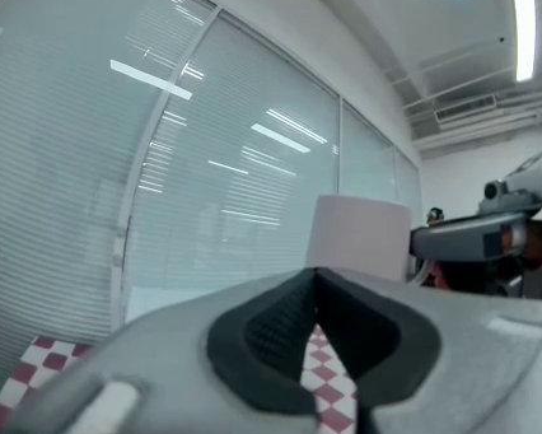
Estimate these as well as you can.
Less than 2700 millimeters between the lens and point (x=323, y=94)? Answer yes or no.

yes

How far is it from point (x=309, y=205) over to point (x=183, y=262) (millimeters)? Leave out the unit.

818

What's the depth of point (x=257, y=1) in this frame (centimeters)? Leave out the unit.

94.6

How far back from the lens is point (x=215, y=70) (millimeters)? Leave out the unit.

872

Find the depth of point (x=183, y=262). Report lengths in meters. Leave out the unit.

0.864

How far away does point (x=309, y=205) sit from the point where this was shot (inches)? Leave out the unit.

50.0

